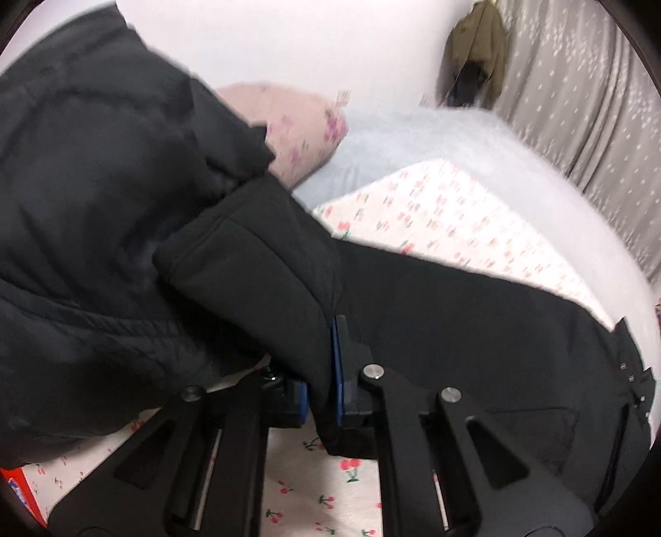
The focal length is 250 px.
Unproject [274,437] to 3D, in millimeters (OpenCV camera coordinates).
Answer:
(-25, 99, 117)

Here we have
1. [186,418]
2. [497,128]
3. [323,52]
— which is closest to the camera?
[186,418]

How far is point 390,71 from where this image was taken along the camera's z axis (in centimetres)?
116.2

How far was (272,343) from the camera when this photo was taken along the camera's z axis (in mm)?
78

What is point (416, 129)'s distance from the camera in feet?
1.515

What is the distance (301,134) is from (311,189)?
0.061 metres

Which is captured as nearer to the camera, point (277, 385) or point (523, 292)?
point (277, 385)

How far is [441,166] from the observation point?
1.189 feet

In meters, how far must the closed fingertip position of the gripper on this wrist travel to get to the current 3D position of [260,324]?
0.058

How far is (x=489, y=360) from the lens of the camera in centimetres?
14.6

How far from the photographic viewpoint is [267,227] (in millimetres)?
94

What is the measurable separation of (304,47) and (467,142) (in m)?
0.832

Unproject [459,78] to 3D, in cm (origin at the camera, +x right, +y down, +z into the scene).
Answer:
(105.3, -137.7, 131.7)

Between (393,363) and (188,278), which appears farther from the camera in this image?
(393,363)

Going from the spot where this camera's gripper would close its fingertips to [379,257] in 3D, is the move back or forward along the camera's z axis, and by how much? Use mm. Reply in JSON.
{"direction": "forward", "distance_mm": 68}

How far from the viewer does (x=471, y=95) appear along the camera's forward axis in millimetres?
1350

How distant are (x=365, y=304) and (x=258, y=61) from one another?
1061 millimetres

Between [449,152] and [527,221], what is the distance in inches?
7.99

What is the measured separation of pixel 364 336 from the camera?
15.7cm

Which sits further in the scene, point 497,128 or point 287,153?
point 497,128

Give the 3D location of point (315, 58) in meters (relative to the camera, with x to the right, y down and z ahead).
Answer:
(-0.017, -0.925, 0.886)

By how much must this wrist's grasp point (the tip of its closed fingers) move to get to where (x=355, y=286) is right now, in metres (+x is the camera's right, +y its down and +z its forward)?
(0.026, -0.018, 0.050)

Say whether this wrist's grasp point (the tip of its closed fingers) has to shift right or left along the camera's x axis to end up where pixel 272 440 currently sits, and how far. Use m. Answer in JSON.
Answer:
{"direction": "left", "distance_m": 0.026}

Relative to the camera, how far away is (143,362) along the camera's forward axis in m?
0.071

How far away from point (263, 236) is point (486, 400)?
17.4cm

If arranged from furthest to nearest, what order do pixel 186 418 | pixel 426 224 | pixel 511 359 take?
1. pixel 426 224
2. pixel 511 359
3. pixel 186 418

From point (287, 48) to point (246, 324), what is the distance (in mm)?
1157
